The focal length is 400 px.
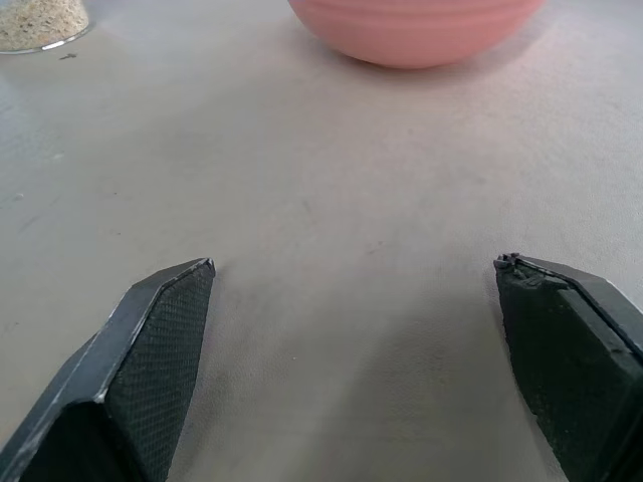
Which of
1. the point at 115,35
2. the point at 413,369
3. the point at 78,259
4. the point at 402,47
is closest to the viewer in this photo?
the point at 413,369

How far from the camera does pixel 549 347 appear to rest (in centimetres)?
7.4

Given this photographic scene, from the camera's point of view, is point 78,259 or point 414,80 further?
point 414,80

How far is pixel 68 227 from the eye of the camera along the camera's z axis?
4.96 inches

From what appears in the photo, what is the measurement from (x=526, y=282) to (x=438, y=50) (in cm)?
12.0

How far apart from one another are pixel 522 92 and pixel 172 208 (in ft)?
0.47

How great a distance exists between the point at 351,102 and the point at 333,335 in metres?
0.10

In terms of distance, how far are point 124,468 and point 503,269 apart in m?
0.09

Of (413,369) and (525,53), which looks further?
(525,53)

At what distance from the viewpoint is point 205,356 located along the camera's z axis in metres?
0.09

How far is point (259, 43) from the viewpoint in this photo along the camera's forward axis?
199 millimetres

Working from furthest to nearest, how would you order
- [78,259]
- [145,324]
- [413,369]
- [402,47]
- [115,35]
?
[115,35] > [402,47] > [78,259] > [413,369] > [145,324]

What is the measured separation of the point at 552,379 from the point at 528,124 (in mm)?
107

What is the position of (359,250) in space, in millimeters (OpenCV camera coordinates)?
(12, 2, 112)

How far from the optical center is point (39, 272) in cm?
11.4

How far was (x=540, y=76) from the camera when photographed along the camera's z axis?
16.7 cm

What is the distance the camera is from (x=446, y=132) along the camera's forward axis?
0.476ft

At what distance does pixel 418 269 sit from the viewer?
107 mm

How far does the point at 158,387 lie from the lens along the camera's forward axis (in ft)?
0.22

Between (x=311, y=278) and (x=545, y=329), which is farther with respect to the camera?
(x=311, y=278)

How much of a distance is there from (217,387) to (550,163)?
0.407 feet

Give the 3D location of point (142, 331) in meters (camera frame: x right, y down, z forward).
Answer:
(-0.029, 0.015, 0.064)

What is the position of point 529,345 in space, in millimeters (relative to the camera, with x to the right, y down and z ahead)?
(43, 21, 80)
